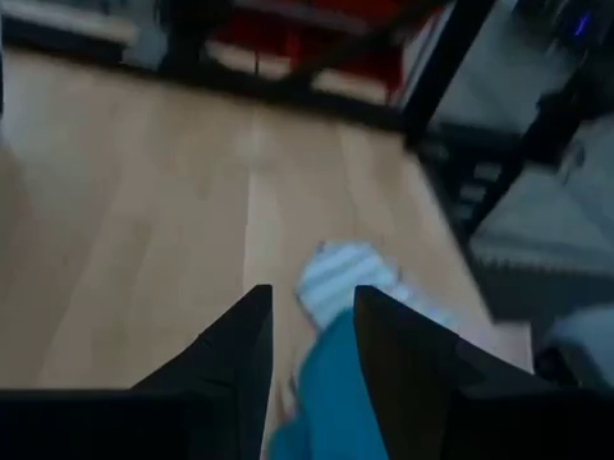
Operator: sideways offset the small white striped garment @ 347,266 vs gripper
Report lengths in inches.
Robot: right 2.0 in
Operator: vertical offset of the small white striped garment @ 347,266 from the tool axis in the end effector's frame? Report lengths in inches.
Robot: down 3.9 in
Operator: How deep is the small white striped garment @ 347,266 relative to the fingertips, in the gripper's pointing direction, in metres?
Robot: 0.240 m
